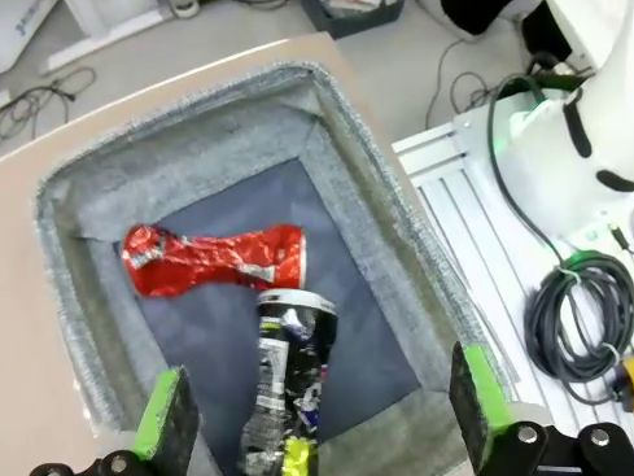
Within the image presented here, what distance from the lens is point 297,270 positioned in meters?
0.305

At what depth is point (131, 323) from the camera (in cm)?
32.5

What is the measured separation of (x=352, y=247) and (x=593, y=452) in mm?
273

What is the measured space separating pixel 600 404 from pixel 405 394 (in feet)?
1.092

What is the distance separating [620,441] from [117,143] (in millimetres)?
308

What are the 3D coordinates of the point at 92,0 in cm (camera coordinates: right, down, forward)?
(-67.9, -73.1, 119.8)

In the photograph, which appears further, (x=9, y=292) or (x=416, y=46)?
(x=416, y=46)

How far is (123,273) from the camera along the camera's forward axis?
334 millimetres

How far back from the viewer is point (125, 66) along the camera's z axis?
4.371ft

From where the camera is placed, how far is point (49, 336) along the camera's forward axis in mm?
329

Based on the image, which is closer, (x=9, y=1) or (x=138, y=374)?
(x=138, y=374)

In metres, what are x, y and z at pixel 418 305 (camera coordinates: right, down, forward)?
(0.075, 0.050, 0.340)

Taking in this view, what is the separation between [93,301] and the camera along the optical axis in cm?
30.6

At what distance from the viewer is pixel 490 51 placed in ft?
4.671

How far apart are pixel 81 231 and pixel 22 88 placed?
134.3 cm

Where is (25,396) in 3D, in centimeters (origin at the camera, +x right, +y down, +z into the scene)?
(-23.6, 12.8, 31.5)

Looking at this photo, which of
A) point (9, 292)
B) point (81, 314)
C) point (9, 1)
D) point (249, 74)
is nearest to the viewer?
point (81, 314)

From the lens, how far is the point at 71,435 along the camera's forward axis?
311 mm

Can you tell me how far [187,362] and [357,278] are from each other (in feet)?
0.461

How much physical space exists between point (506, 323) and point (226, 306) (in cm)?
32.8

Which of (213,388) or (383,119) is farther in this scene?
(383,119)

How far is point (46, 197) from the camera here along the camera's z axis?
27.6 centimetres

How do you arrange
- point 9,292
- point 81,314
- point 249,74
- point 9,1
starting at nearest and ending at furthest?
point 81,314
point 249,74
point 9,292
point 9,1
